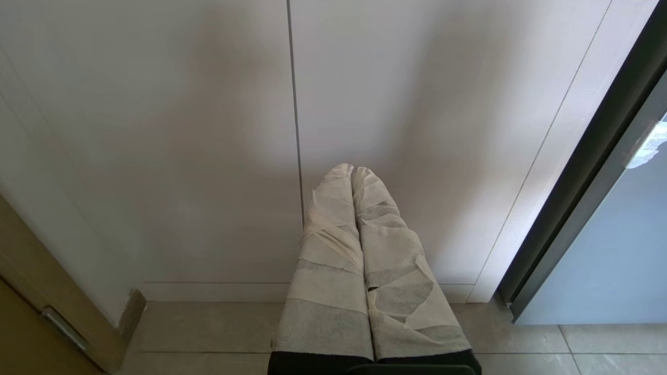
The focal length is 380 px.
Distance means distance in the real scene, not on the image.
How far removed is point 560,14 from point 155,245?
0.90m

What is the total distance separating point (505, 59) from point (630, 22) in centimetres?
17.3

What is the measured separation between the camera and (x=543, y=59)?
62.4 centimetres

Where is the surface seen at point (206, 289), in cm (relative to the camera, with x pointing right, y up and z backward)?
(-35.0, -27.8, -103.8)

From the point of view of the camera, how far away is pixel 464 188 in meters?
0.81

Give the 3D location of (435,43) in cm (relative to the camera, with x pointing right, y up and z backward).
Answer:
(15.1, 21.8, -59.9)

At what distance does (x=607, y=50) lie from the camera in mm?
620

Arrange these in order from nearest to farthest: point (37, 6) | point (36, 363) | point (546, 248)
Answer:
1. point (37, 6)
2. point (36, 363)
3. point (546, 248)

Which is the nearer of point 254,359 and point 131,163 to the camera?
point 131,163

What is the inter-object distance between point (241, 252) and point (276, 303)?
9.52 inches

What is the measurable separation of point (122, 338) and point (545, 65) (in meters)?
1.08

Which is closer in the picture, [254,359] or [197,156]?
[197,156]

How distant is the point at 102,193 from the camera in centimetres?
76.9

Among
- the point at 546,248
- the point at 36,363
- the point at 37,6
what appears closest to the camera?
the point at 37,6

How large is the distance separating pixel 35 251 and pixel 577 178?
1.03 meters

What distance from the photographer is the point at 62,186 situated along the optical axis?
73.4 cm

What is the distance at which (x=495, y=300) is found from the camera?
1.14 m

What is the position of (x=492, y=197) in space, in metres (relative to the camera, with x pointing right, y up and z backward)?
(0.332, -0.021, -0.835)

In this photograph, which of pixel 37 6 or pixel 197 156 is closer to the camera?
pixel 37 6

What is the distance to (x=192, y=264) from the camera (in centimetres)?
95.6

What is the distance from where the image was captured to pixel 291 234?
89.6cm

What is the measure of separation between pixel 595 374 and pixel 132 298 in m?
1.22

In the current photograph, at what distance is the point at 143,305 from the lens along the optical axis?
1052 millimetres
